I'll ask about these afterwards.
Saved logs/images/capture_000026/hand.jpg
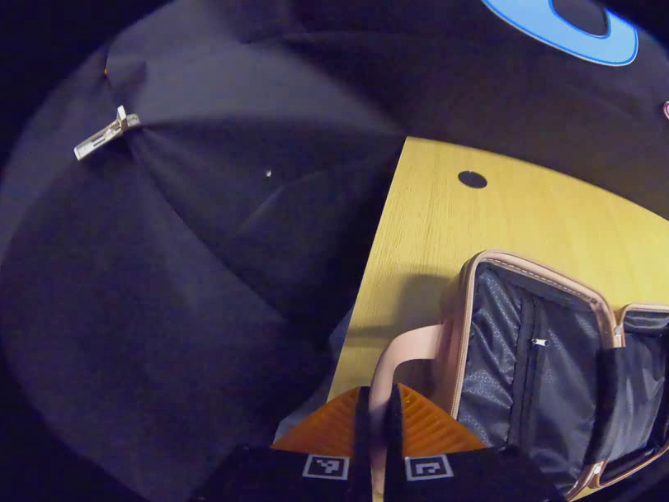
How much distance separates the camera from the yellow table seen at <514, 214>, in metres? 0.363 meters, roughly.
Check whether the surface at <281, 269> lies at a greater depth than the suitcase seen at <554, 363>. yes
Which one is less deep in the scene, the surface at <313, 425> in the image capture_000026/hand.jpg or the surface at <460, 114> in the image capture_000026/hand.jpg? Closer: the surface at <313, 425> in the image capture_000026/hand.jpg
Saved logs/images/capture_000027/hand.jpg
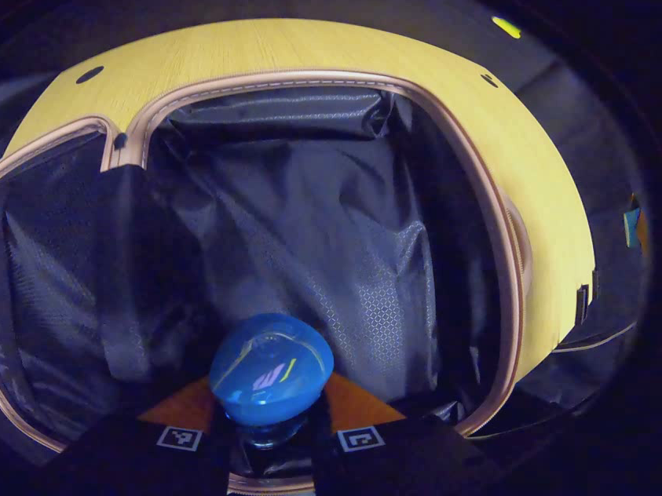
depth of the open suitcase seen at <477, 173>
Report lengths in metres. Looks like 0.138 meters.
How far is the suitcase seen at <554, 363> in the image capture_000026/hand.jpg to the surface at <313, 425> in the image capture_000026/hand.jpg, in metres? It comes to 0.270 meters.
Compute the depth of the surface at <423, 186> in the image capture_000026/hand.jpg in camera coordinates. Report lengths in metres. It's roughly 0.419 meters from the lens.
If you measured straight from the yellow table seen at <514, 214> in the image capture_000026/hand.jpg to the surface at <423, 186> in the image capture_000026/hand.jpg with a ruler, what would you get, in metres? Roughly 0.168 meters.
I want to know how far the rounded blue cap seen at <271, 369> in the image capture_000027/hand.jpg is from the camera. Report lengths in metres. It's about 0.081 meters away.
